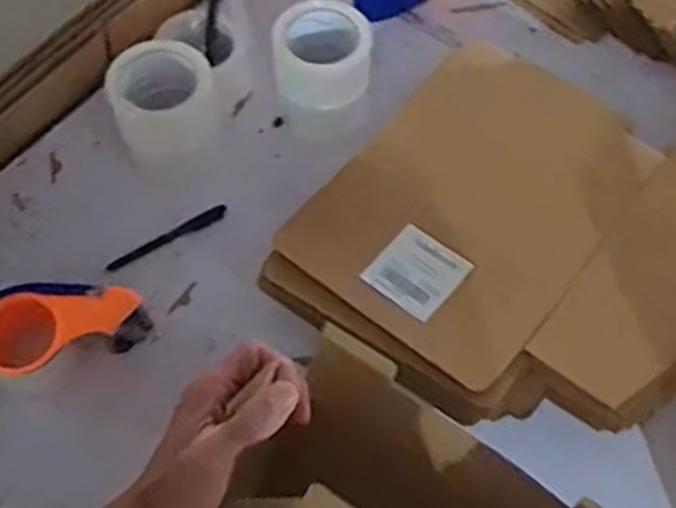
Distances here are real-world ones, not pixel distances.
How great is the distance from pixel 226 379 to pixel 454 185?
400 mm

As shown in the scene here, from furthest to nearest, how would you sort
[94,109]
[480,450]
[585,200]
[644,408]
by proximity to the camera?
[94,109] > [585,200] > [644,408] > [480,450]

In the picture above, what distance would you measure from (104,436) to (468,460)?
1.435 feet

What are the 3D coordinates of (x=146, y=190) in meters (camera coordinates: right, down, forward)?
(-0.215, -0.071, 0.959)

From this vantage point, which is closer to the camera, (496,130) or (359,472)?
(359,472)

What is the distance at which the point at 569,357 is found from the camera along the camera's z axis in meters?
0.764

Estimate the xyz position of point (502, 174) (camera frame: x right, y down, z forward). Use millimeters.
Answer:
(170, -82, 853)

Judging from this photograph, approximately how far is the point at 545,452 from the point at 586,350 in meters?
0.108

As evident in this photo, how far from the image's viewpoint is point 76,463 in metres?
0.855

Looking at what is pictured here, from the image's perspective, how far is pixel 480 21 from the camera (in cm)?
113.5

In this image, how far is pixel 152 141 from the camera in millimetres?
913

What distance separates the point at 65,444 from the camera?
0.857 metres

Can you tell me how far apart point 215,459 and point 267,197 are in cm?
52.3

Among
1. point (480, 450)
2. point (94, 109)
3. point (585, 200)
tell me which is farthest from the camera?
point (94, 109)

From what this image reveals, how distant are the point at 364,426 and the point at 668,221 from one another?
426 mm

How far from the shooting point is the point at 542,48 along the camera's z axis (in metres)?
1.125

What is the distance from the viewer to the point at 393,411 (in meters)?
0.589

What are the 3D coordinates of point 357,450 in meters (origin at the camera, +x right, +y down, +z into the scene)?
(0.014, 0.139, 0.596)

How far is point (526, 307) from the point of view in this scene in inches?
31.15

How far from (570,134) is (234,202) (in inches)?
15.13

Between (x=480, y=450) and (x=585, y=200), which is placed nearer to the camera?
(x=480, y=450)

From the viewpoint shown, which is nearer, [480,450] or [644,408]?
[480,450]

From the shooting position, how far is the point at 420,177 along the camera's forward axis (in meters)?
0.857
